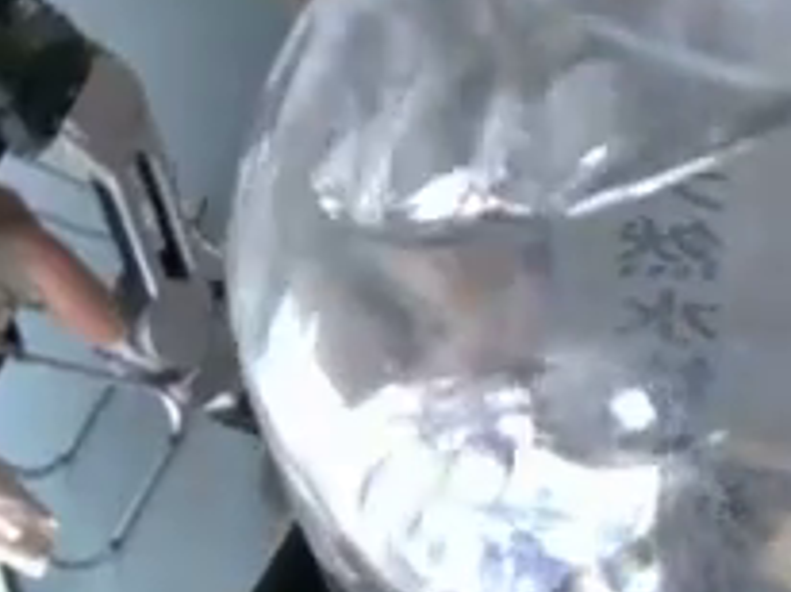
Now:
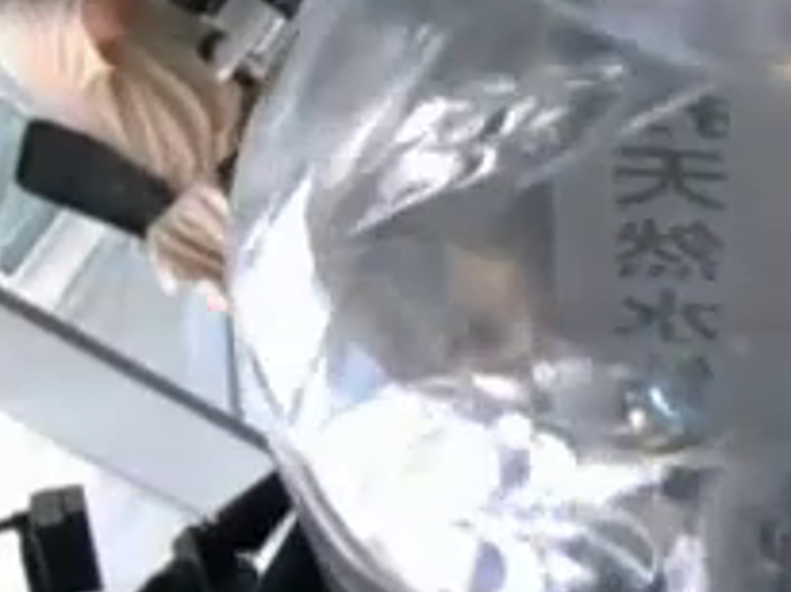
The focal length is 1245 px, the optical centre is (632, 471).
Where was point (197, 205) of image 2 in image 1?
out of view
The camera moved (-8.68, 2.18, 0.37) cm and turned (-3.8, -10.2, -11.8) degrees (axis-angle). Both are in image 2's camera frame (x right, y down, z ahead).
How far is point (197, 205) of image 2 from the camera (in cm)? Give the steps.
Same point in image 1: out of view, so can't triangulate
Estimated depth ≈ 217.6 cm
